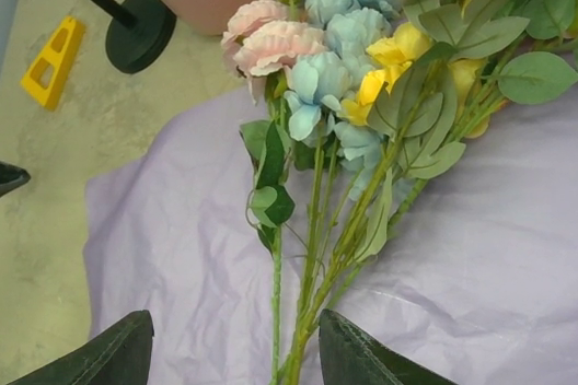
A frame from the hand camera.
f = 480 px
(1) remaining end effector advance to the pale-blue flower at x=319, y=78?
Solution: 9.4in
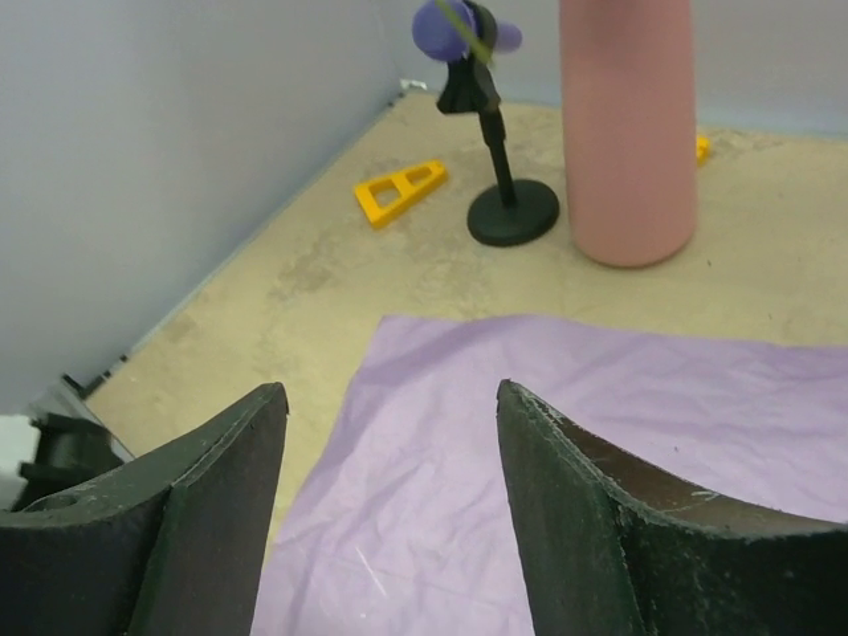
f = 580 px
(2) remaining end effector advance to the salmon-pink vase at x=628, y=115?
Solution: 14.2in
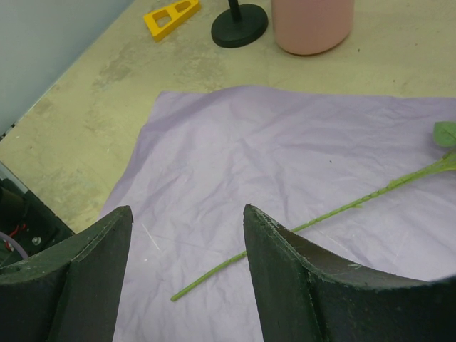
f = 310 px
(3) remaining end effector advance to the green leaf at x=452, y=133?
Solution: 7.2in
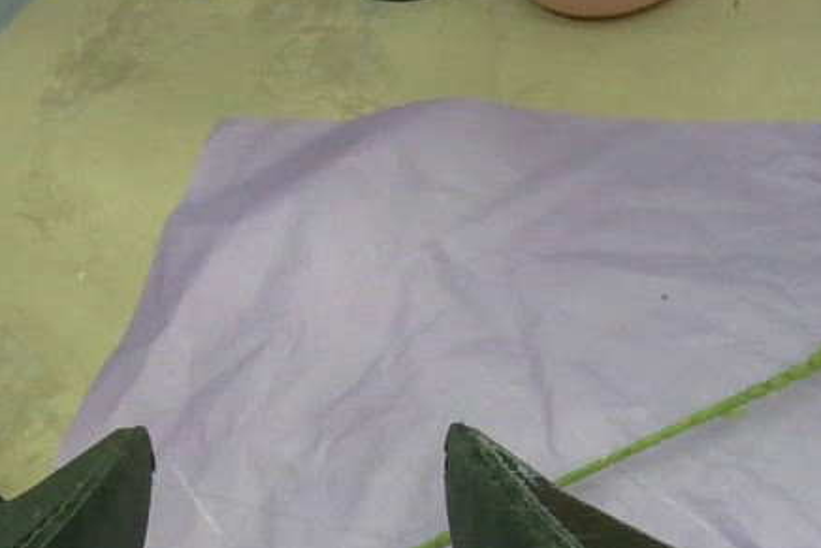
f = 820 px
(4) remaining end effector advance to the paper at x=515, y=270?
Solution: 10.1in
